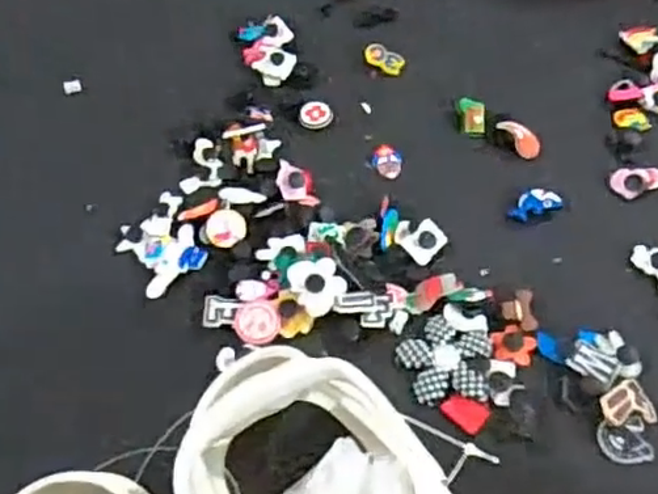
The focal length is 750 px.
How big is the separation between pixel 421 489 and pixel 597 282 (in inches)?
8.32

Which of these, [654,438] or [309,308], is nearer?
[654,438]

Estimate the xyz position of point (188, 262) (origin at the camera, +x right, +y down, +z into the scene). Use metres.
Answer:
(-0.087, 0.009, 0.470)

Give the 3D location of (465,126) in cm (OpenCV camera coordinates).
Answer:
(9.9, -8.8, 54.1)

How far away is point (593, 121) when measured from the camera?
0.537 metres

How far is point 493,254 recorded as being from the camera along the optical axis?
1.549 feet

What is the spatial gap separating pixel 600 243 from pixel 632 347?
0.253 feet

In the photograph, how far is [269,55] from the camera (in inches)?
22.66

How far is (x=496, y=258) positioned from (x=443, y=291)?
4.6 centimetres

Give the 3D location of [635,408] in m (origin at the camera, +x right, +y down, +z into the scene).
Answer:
(0.160, 0.084, 0.403)

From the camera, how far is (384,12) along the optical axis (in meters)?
0.630

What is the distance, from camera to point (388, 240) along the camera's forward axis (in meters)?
0.474

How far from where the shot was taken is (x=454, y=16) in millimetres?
625

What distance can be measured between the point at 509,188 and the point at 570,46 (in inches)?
6.46

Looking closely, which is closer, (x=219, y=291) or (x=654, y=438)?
(x=654, y=438)

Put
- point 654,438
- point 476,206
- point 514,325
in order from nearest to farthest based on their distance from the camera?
point 654,438
point 514,325
point 476,206

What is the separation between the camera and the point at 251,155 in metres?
0.527

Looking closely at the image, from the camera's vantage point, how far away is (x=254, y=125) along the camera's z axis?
54.5 cm

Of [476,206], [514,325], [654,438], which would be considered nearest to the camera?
[654,438]

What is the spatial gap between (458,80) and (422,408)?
0.271 meters

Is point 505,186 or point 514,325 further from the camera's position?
point 505,186

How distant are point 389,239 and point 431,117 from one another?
12.6cm

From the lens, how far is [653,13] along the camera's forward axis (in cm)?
62.4
